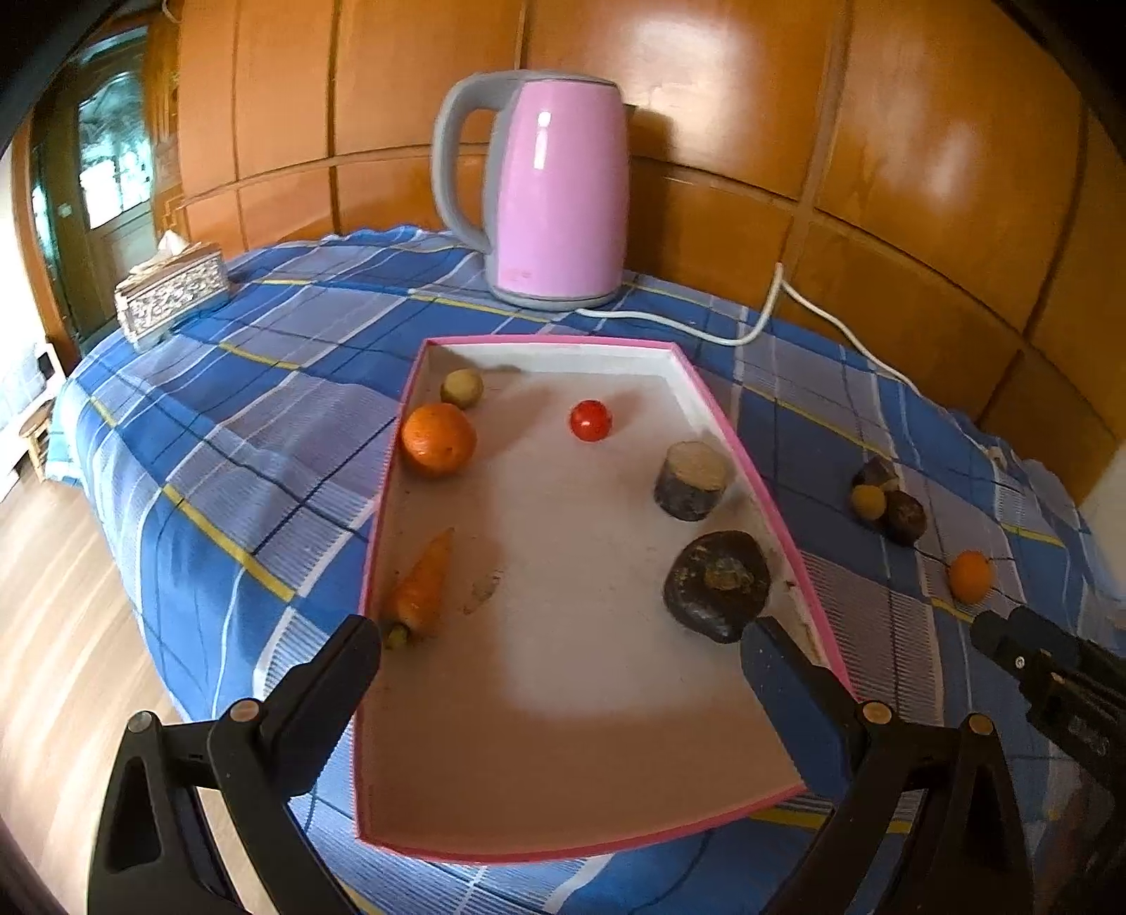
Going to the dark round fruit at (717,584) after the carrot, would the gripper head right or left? right
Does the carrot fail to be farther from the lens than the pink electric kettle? yes
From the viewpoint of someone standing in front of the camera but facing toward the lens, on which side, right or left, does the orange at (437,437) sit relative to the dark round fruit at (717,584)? right
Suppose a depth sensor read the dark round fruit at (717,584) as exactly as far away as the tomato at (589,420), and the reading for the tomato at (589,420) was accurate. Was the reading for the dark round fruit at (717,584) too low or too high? too high
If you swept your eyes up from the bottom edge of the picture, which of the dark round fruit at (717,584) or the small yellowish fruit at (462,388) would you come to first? the dark round fruit
